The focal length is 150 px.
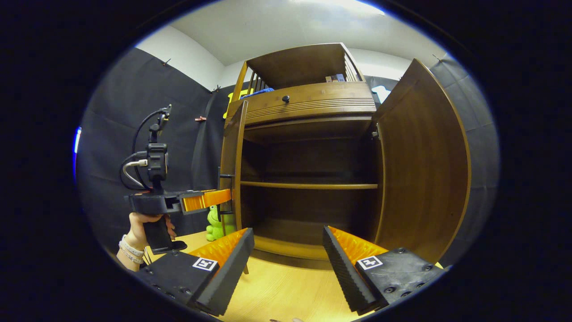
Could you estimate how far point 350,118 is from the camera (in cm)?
37.6

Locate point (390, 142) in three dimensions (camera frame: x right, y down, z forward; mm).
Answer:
(242, -57, 265)

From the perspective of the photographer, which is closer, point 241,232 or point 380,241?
point 241,232

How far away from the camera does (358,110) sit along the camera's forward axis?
35.7cm

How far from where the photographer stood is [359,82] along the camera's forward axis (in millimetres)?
362

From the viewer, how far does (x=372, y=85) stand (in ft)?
2.718

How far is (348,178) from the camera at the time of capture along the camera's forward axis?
67.6cm

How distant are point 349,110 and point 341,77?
0.443 m

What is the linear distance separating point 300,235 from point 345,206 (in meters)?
0.286

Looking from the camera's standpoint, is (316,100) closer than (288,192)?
Yes

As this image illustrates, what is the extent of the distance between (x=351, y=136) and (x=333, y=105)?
285 millimetres

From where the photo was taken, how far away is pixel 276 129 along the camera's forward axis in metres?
0.525

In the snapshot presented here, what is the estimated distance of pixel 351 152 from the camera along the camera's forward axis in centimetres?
68.5

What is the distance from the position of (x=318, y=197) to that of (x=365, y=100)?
0.564m

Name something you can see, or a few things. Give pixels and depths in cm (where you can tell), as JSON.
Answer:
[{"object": "table", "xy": [277, 290]}, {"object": "shelf", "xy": [308, 185], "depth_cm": 39.8}, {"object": "brown wooden shoe cabinet", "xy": [308, 100], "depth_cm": 42.2}]

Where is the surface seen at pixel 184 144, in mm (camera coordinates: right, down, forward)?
(-795, -174, 895)

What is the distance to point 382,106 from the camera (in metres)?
0.262

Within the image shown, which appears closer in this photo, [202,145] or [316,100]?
[316,100]
